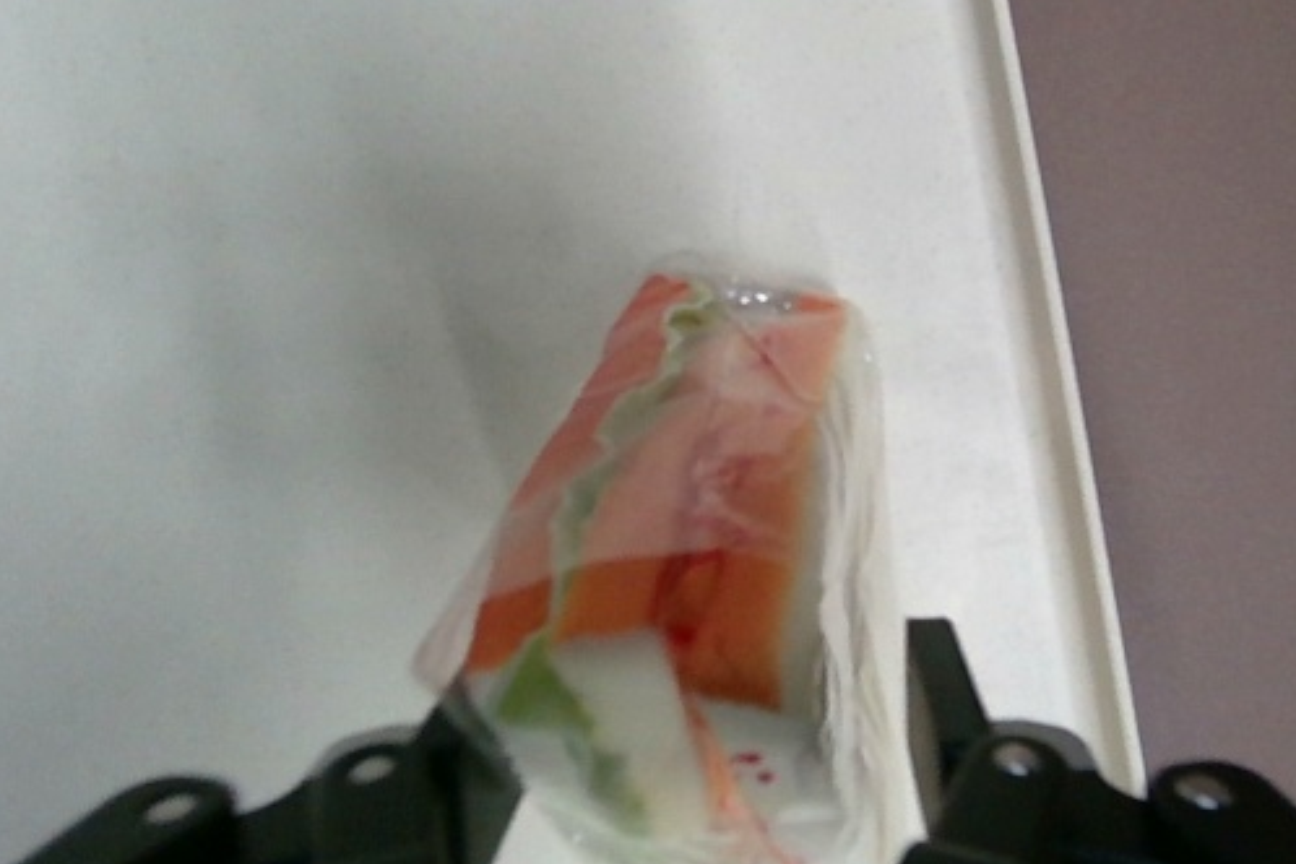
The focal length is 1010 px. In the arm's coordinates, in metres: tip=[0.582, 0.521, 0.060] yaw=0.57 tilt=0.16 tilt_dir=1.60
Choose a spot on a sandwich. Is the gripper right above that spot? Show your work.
Sandwich: pixel (703, 493)
Going straight down, the gripper lands at: (729, 655)
Error right in the image ~ -0.003 m
Error up in the image ~ 0.029 m
Image right, in the arm's axes = (cos(yaw), sin(yaw)) = (cos(0.57), sin(0.57)) = (0.842, 0.540)
Image up, in the arm's axes = (-sin(yaw), cos(yaw)) = (-0.540, 0.842)
Move = error right * image right + error up * image up = -0.003 * (0.842, 0.540) + 0.029 * (-0.540, 0.842) = (-0.018, 0.023) m
New position = tip + move = (0.582, 0.521) + (-0.018, 0.023) = (0.564, 0.544) m
Distance to move = sqrt((-0.018)**2 + 0.023**2) = 0.029 m
Lined up (within 0.02 m)? 0.029 >= 0.02, so no
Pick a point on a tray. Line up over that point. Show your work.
Tray: pixel (337, 74)
Going straight down, the gripper lands at: (729, 655)
Error right in the image ~ -0.081 m
Error up in the image ~ 0.108 m
Image right, in the arm's axes = (cos(yaw), sin(yaw)) = (cos(0.57), sin(0.57)) = (0.842, 0.540)
Image up, in the arm's axes = (-sin(yaw), cos(yaw)) = (-0.540, 0.842)
Move = error right * image right + error up * image up = -0.081 * (0.842, 0.540) + 0.108 * (-0.540, 0.842) = (-0.127, 0.047) m
New position = tip + move = (0.582, 0.521) + (-0.127, 0.047) = (0.455, 0.568) m
Distance to move = sqrt((-0.127)**2 + 0.047**2) = 0.135 m
Lined up to begin with (within 0.02 m)? 0.135 >= 0.02, so no
